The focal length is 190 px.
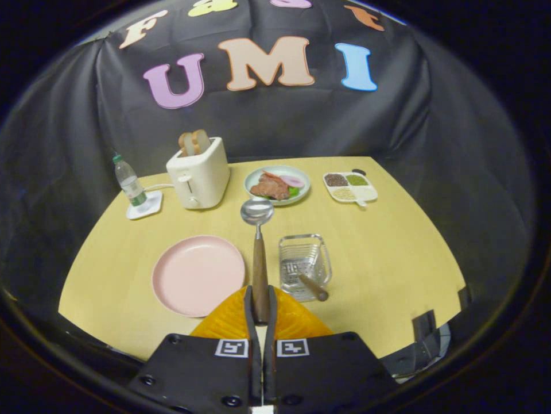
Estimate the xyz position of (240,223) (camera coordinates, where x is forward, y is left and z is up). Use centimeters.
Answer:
(47.3, 8.8, -4.8)

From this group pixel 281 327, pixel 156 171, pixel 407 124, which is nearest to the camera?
pixel 281 327

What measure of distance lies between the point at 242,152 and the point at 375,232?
657mm

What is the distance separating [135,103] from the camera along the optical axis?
545 mm

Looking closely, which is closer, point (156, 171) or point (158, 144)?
point (158, 144)

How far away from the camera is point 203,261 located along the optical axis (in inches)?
14.49

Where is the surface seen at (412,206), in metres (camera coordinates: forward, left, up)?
(0.497, -0.454, 0.009)

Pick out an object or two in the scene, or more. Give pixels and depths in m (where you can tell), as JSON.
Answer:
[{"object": "yellow tabletop", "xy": [396, 259], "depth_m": 0.350}, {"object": "empty pink round plate", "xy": [198, 274], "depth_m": 0.342}, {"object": "wire cutlery holder", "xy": [303, 266]}, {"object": "wooden-handled fork", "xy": [314, 287]}]

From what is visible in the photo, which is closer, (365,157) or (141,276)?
(141,276)

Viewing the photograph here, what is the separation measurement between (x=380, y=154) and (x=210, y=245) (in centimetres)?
86.7

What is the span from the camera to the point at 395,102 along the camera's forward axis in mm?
594

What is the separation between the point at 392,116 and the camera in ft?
2.133

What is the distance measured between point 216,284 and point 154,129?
814mm

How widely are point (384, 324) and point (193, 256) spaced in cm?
43.0

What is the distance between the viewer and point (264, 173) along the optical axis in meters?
0.614

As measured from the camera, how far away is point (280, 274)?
0.314m

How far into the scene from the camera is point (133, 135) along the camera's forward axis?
0.655m

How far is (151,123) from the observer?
64.3 centimetres
